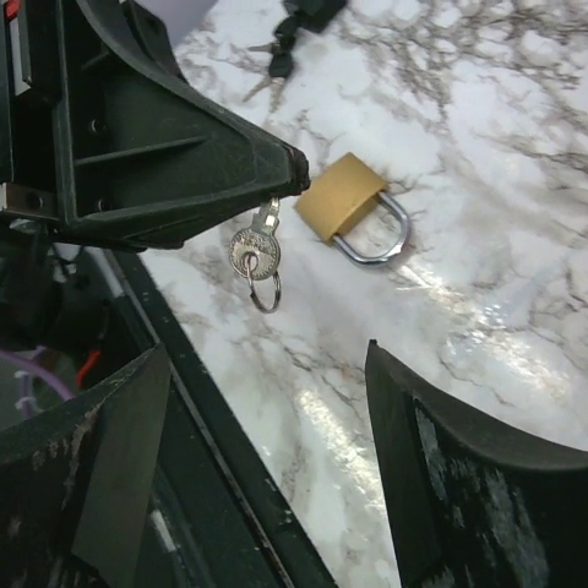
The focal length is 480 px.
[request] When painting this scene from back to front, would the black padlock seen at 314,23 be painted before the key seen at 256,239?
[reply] yes
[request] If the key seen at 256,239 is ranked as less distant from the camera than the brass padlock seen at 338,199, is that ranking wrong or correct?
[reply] correct
